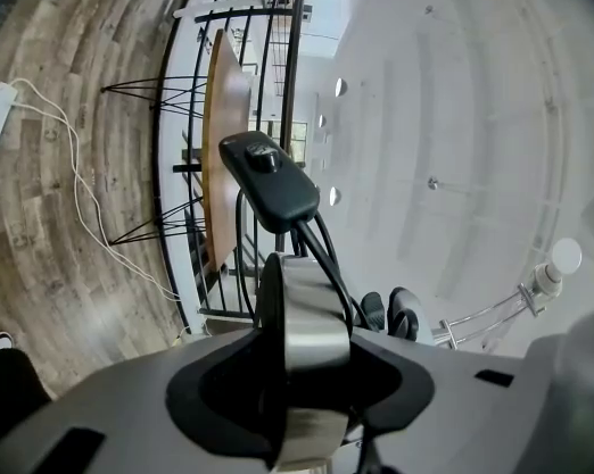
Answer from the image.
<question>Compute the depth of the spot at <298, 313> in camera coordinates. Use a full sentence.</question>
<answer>The distance from the camera to the spot at <298, 313> is 83 mm.</answer>
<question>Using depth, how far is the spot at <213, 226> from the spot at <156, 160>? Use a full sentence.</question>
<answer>Measured point to point, the spot at <213, 226> and the spot at <156, 160> are 867 mm apart.</answer>
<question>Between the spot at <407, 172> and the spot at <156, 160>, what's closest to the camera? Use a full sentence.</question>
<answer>Out of the spot at <407, 172> and the spot at <156, 160>, closest to the camera is the spot at <156, 160>.</answer>
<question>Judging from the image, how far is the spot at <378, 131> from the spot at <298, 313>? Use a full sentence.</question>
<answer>The real-world distance between the spot at <378, 131> and the spot at <298, 313> is approximately 5463 mm.</answer>
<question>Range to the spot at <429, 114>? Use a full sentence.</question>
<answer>From the lens, the spot at <429, 114> is about 2468 mm away.</answer>
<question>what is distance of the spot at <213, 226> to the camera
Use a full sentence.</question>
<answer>The spot at <213, 226> sits 604 mm from the camera.</answer>
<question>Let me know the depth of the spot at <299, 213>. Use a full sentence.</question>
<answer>The distance between the lens and the spot at <299, 213> is 96 mm.</answer>
